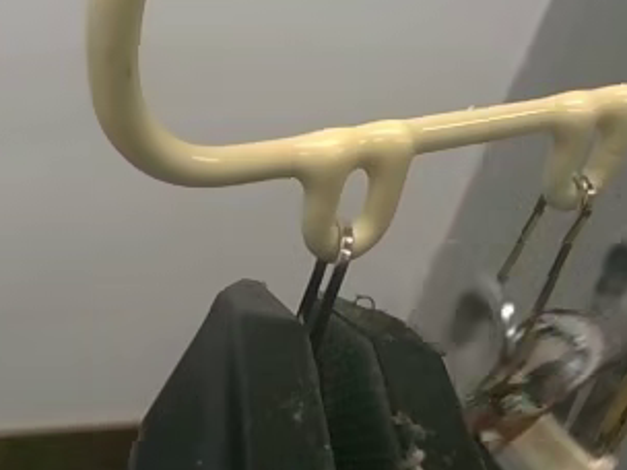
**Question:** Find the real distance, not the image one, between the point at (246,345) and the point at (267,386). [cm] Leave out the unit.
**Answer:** 0.6

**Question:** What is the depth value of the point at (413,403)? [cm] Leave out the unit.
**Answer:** 7.4

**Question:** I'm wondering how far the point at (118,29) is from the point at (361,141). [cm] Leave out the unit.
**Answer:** 3.5

